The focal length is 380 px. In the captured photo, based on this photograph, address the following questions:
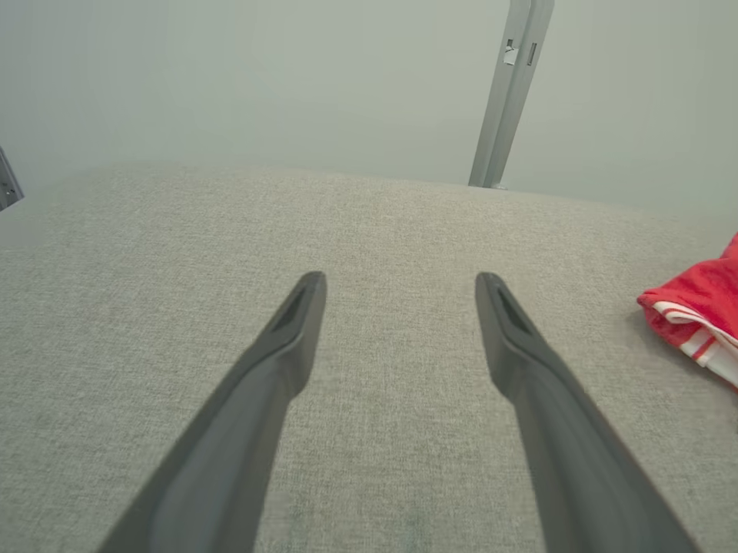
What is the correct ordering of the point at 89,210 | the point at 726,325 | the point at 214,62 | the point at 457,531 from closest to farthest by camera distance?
the point at 457,531
the point at 726,325
the point at 89,210
the point at 214,62

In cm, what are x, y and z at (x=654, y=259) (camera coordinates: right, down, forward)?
(25.3, -1.5, 31.6)

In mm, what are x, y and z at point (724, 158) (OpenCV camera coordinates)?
(700, -232, 676)

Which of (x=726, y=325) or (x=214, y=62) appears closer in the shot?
(x=726, y=325)

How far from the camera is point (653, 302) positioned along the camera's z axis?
23.0 centimetres

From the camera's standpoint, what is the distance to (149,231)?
0.297m

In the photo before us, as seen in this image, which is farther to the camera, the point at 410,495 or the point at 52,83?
the point at 52,83

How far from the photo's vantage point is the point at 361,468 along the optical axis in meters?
0.173

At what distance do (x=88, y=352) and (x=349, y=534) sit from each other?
0.168 metres

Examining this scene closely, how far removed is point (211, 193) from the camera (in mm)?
348

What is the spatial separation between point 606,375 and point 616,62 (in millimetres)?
599

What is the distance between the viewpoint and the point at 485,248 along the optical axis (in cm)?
30.9

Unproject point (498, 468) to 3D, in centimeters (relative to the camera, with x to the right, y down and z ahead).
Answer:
(6.1, 9.1, 17.6)

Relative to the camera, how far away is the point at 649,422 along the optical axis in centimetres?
19.6

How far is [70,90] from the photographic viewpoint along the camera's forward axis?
0.618 m

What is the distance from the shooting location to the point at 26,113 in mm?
642

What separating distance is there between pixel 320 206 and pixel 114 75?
0.521 m

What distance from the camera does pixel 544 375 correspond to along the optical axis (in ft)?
0.251

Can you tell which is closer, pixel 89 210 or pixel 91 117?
pixel 89 210

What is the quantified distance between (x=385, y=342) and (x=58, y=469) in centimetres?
16.4

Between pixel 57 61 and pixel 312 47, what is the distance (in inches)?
16.21

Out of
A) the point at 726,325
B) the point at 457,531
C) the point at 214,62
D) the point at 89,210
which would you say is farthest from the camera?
the point at 214,62

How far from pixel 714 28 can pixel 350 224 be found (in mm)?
698
